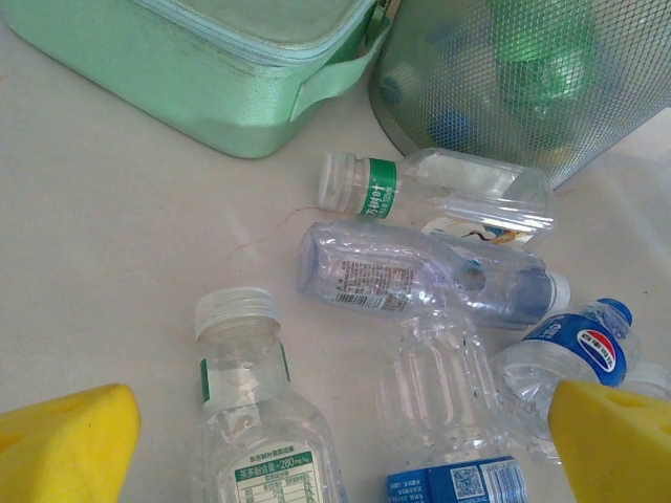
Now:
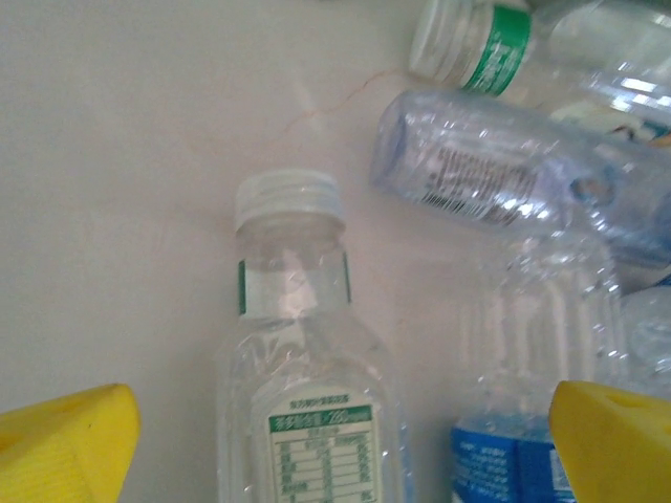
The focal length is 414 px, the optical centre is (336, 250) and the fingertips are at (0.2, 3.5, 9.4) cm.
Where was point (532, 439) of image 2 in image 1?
[437, 465]
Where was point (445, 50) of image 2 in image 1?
[341, 191]
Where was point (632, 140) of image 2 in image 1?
[484, 239]
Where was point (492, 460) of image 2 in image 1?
[412, 490]
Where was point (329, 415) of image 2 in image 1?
[280, 463]
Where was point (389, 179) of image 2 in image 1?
[310, 287]
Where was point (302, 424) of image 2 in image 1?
[260, 472]
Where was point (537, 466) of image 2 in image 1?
[443, 485]
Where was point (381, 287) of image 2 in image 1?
[315, 372]
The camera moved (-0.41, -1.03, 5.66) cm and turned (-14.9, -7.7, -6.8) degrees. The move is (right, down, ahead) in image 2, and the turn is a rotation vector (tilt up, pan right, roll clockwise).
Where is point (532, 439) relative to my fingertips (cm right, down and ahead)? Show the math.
Same point in image 1: (437, 465)
Lens distortion: small
With the camera's turn undone = (437, 465) rotated by (14.9, 7.7, 6.8) degrees = (466, 360)
Parallax in y = 360 − 439 = -79 px
Pixels from centre = 360 − 250 = 110 px
Depth = (focal length × move down − pixels from centre × move ahead) ÷ parallax = (414 × (-1.03) − 110 × 5.66) ÷ (-79) = (-426.42 − 622.6) ÷ (-79) = -1049.02 ÷ (-79) = 13.3 cm
Right of the camera = (x − centre x) × depth ÷ focal length = (532 − 336) × 13.3 ÷ 414 = 6.3 cm
Down from the camera = (y − centre y) × depth ÷ focal length = (439 − 250) × 13.3 ÷ 414 = 6.1 cm
From the fingertips = (right, down, depth) − fingertips = (6.3, 6.1, 13.3) − (0.2, 3.5, 9.4) = (6.1, 2.6, 3.9) cm
If I closed now, would that point be between the fingertips? no
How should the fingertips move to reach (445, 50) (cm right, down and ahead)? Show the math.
Same point in image 1: (341, 191)
Lens distortion: small
With the camera's turn undone = (341, 191) rotated by (14.9, 7.7, 6.8) degrees = (414, 77)
Parallax in x = 414 − 445 = -31 px
Pixels from centre = 414 − 336 = 78 px
Depth = (focal length × move right − pixels from centre × move ahead) ÷ parallax = (414 × (-0.41) − 78 × 5.66) ÷ (-31) = (-169.74 − 441.48) ÷ (-31) = -611.22 ÷ (-31) = 19.7 cm
Right of the camera = (x − centre x) × depth ÷ focal length = (445 − 336) × 19.7 ÷ 414 = 5.2 cm
Down from the camera = (y − centre y) × depth ÷ focal length = (50 − 250) × 19.7 ÷ 414 = -9.5 cm
From the fingertips = (right, down, depth) − fingertips = (5.2, -9.5, 19.7) − (0.2, 3.5, 9.4) = (5.0, -13.0, 10.3) cm
If I closed now, would that point be between the fingertips? no
